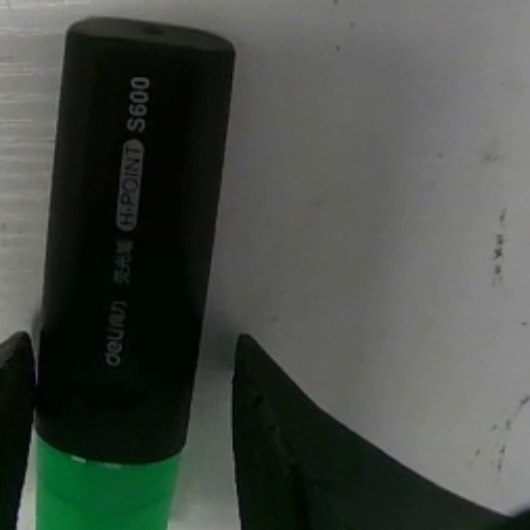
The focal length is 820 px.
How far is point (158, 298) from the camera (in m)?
0.12
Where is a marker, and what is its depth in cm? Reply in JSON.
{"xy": [145, 99], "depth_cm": 11.3}
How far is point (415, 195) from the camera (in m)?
0.13
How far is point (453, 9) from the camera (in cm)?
11.3
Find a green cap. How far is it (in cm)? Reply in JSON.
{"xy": [103, 514], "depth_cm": 14.0}
